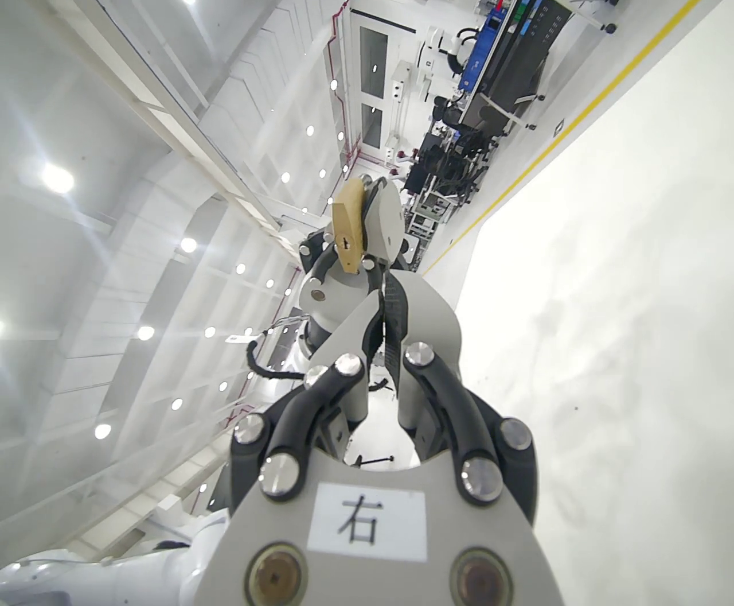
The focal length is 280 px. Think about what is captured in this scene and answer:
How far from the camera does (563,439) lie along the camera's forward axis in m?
0.22

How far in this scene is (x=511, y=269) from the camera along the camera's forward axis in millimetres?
420

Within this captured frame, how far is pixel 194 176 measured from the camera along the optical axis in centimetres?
384.4

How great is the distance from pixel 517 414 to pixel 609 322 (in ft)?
0.44

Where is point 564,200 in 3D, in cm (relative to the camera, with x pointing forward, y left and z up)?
(34.0, -24.7, 10.8)

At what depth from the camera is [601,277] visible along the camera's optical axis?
9.34 inches

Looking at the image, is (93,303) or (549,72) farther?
(93,303)

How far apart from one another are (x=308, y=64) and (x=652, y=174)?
20.649 ft

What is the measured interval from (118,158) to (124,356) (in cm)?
267.8

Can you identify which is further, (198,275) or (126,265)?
(198,275)

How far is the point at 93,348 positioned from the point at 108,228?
5.048 feet

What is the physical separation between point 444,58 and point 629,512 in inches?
175.73

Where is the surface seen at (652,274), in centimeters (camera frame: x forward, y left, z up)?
(18.8, -20.6, 0.8)

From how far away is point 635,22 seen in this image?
140.4cm

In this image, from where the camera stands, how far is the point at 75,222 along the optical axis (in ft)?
9.06

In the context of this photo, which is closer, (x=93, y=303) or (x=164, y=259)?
(x=93, y=303)

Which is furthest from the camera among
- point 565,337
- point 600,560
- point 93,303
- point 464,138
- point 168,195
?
point 464,138

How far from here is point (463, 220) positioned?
4.33 m

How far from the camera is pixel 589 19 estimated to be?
1666mm

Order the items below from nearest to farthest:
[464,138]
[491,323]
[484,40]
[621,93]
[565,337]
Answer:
[565,337] → [491,323] → [621,93] → [484,40] → [464,138]

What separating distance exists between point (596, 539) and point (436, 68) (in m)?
4.60

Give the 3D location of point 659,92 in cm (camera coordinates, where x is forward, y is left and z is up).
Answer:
(22.7, -27.0, 18.0)

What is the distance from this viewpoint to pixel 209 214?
455.0cm
